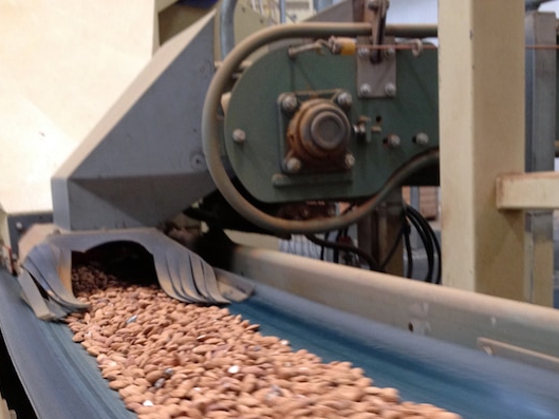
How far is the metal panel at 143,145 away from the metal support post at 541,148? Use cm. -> 90 cm
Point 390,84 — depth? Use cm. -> 206 cm
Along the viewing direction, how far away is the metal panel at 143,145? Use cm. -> 202 cm
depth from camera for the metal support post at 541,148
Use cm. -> 202 cm
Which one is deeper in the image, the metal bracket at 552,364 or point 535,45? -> Point 535,45
